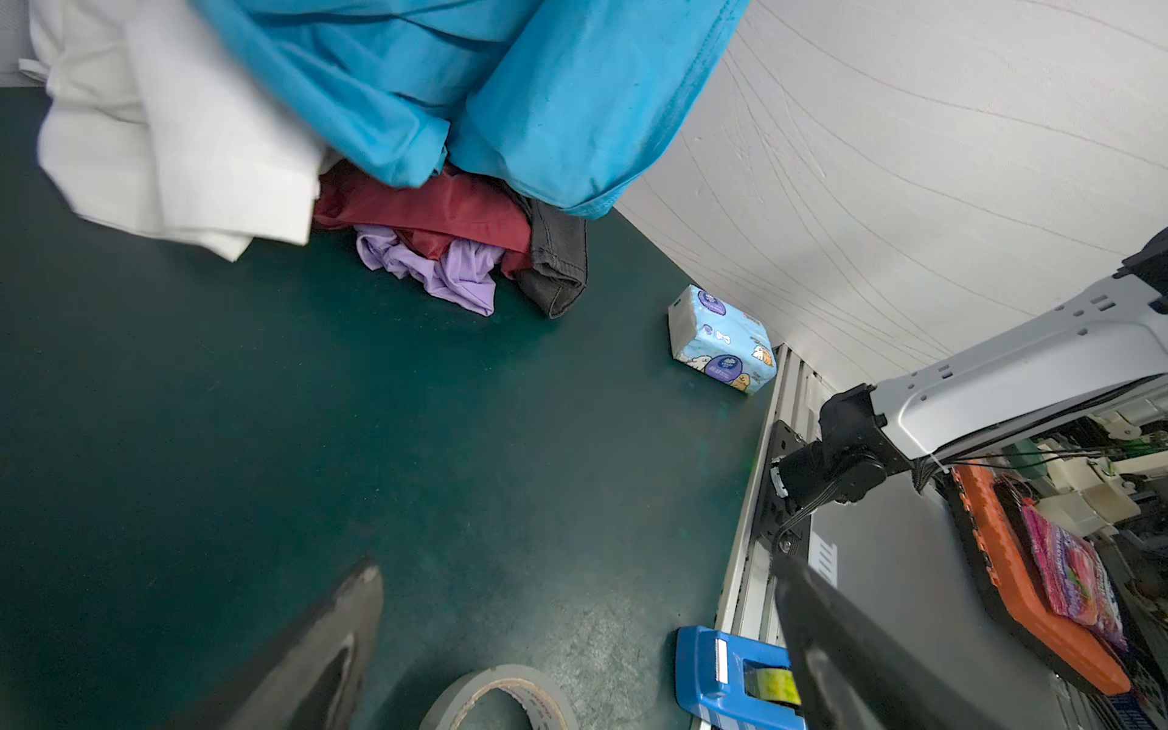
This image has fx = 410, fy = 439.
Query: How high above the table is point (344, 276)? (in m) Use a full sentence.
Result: Measured up from the table, point (344, 276) is at 0.000 meters.
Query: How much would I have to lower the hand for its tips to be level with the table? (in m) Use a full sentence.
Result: To bring its tips level with the table, the hand must descend 0.231 meters.
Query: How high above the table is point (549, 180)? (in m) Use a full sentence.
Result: Relative to the table, the height of point (549, 180) is 0.180 meters.
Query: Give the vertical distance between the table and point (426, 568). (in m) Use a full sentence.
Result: Relative to the table, the height of point (426, 568) is 0.000 meters.
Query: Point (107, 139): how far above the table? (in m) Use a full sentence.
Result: Point (107, 139) is 0.027 meters above the table.
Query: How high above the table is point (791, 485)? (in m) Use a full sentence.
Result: Relative to the table, the height of point (791, 485) is 0.030 meters.
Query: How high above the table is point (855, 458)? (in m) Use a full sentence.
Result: Point (855, 458) is 0.115 meters above the table.
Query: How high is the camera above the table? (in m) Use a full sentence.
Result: The camera is 0.323 meters above the table.
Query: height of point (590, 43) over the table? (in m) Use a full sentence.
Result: Point (590, 43) is 0.261 meters above the table.
